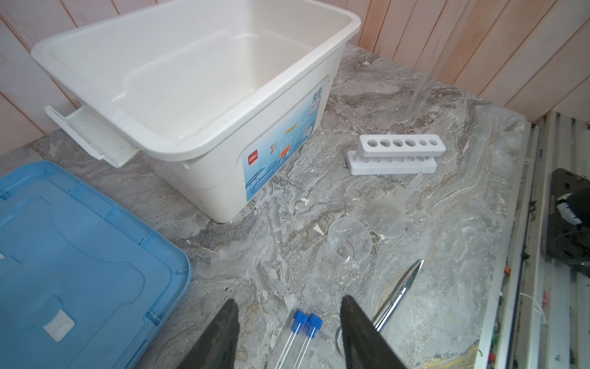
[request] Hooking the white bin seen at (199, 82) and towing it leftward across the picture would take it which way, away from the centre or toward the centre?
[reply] away from the centre
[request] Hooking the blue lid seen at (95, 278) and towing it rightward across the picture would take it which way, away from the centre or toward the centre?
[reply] toward the centre
